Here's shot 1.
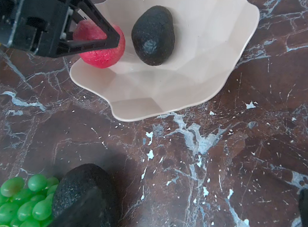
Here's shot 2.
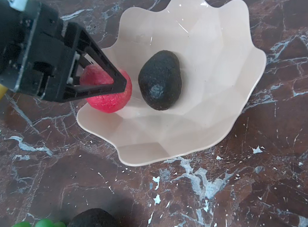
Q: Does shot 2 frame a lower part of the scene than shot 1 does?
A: No
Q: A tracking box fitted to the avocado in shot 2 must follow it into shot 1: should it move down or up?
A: Up
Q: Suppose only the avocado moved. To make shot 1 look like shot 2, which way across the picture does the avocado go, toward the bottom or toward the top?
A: Toward the bottom
